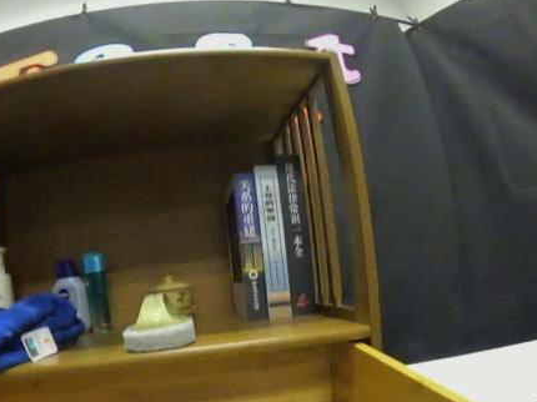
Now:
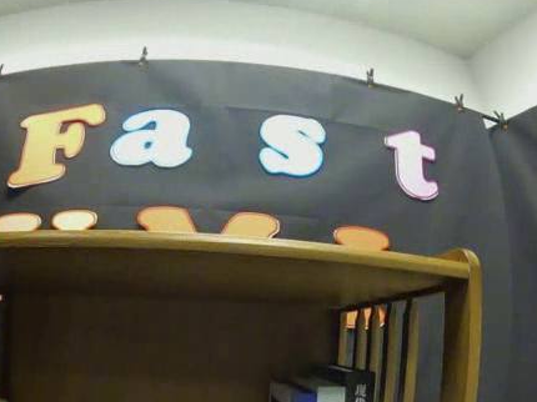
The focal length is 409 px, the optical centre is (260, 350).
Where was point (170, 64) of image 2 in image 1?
[109, 12]
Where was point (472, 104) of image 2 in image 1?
[387, 13]
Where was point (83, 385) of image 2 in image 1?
[68, 232]
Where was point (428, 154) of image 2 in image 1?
[348, 50]
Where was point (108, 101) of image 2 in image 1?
[57, 47]
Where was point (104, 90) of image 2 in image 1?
[52, 40]
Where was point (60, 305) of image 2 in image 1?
[44, 175]
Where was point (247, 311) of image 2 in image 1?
[197, 154]
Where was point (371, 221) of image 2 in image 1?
hidden
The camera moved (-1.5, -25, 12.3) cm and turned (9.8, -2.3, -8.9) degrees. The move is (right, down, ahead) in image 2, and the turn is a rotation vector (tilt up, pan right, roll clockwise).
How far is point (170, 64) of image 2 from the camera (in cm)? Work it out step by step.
In image 1: (109, 12)
Lens distortion: too large to triangulate
Depth: about 90.1 cm
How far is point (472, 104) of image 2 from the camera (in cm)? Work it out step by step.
In image 1: (387, 13)
Lens distortion: too large to triangulate
Depth: about 118.5 cm
